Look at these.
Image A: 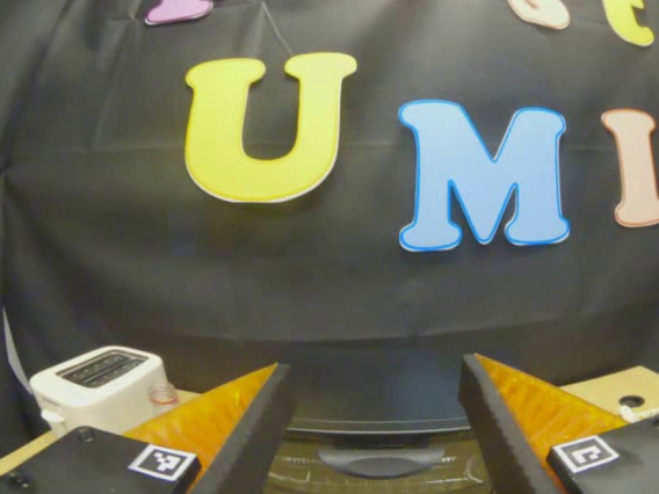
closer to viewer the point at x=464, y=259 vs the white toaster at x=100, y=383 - The white toaster at x=100, y=383.
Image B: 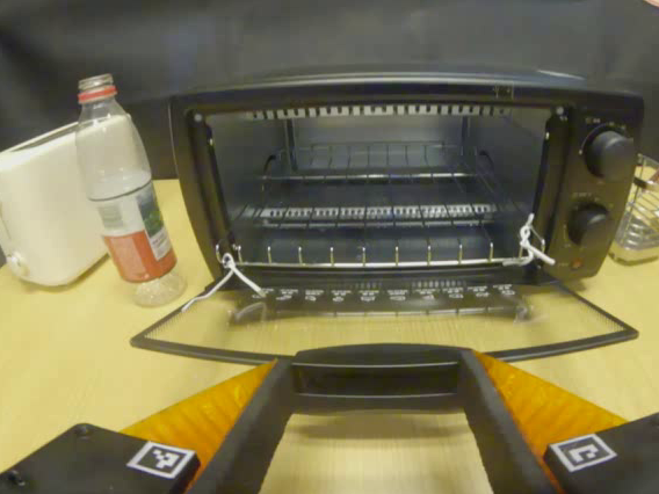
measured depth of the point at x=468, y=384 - 132 mm.
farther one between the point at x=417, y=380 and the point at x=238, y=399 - The point at x=417, y=380.
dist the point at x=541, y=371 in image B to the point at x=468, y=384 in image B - 149 mm.
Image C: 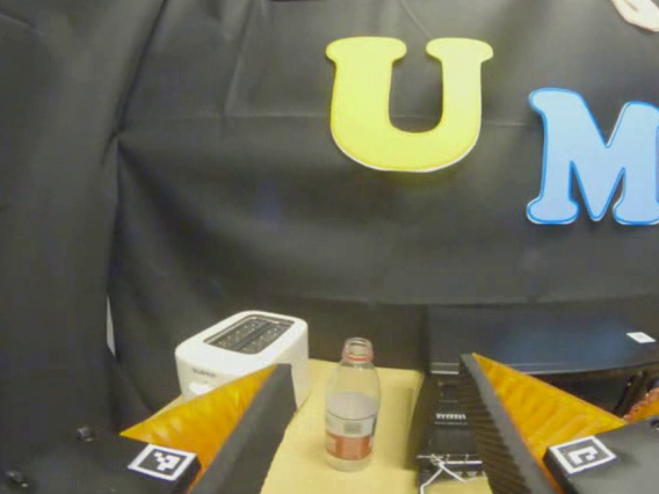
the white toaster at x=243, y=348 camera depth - 474 mm.
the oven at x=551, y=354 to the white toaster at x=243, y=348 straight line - 394 mm.
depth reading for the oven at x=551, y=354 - 382 mm.
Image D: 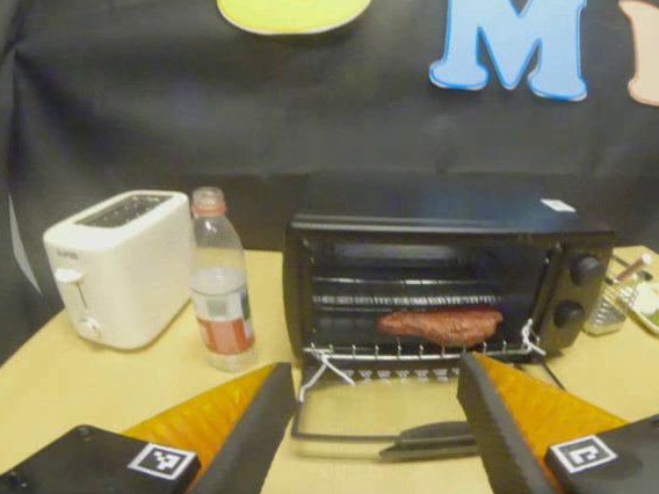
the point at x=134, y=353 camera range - 437 mm.
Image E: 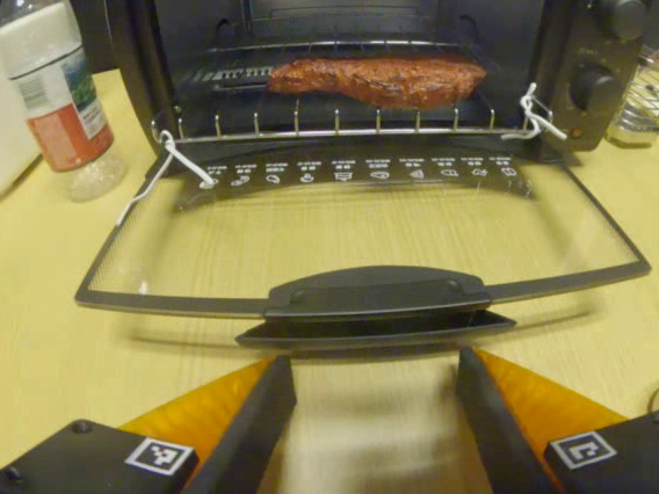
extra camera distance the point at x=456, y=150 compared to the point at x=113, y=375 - 98 mm.
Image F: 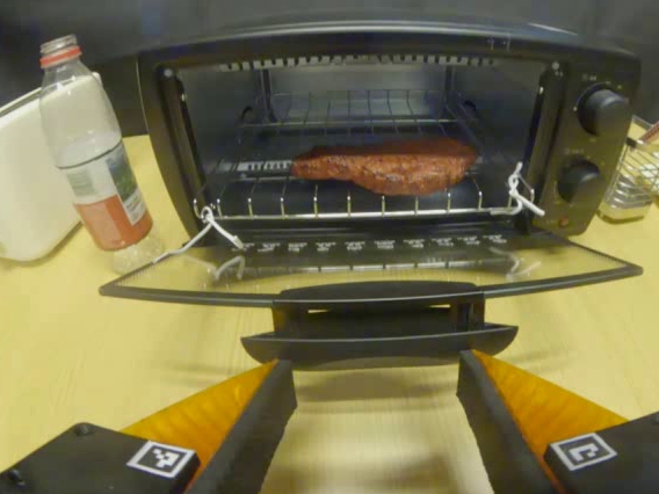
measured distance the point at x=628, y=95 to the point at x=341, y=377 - 308 mm.
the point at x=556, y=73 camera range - 191 mm.
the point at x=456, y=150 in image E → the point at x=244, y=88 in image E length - 182 mm.
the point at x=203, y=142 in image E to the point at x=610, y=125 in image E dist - 373 mm.
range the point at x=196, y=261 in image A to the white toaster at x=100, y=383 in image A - 338 mm.
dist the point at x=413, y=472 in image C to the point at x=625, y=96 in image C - 962 mm.
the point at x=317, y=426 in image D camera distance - 349 mm.
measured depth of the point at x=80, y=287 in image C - 671 mm.
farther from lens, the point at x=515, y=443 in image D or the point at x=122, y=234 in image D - The point at x=122, y=234 in image D.
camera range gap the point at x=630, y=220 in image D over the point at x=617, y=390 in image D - 385 mm.
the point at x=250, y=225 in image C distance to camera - 776 mm.
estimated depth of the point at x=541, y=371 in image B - 231 mm.
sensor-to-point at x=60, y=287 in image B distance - 372 mm.
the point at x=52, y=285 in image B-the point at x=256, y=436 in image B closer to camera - The point at x=256, y=436 in image B.
